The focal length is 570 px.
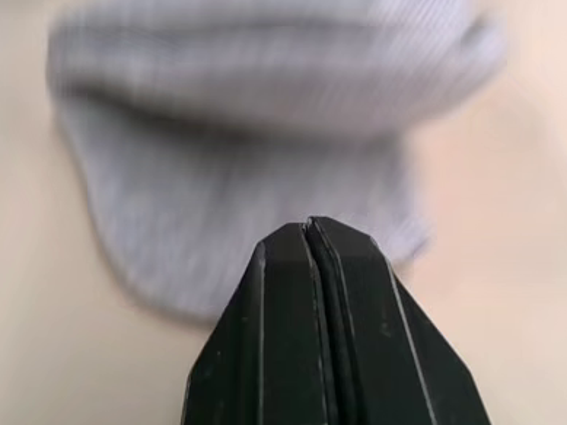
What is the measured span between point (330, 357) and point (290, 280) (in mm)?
12

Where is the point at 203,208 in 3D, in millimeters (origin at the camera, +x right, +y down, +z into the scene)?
(-17, -1, 124)

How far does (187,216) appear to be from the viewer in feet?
0.403

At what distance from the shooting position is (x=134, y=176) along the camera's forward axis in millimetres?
130

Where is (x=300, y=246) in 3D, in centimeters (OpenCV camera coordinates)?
(0.2, 0.5, 7.9)

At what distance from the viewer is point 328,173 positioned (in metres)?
0.123

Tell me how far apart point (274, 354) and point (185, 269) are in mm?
57

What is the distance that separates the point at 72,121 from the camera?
0.140 m

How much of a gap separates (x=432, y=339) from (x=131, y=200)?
8.1cm

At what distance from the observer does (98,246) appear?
122mm

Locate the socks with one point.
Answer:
(258,146)

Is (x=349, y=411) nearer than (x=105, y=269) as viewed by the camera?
Yes

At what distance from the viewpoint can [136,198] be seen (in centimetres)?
12.6

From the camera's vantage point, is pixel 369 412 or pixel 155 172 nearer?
pixel 369 412

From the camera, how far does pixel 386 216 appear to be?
0.117 meters

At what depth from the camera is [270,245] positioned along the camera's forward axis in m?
0.080

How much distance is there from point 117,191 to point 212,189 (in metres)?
0.022
